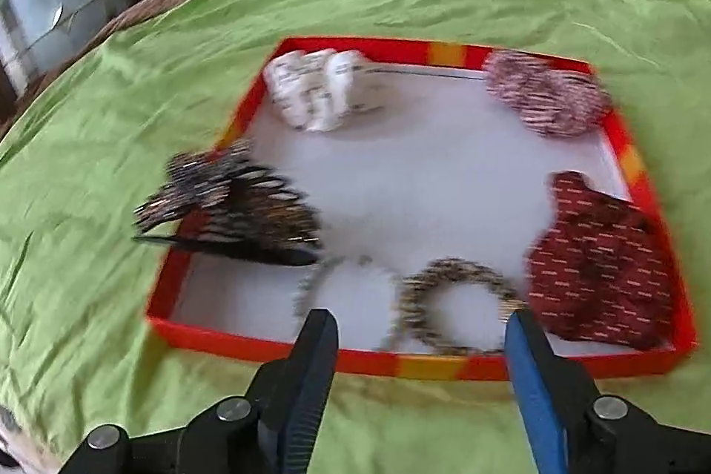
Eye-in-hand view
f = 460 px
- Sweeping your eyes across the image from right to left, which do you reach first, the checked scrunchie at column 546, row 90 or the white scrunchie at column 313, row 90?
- the checked scrunchie
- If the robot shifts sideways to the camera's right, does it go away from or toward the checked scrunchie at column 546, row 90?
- toward
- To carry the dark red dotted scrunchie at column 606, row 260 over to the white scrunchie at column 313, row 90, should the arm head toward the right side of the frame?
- no
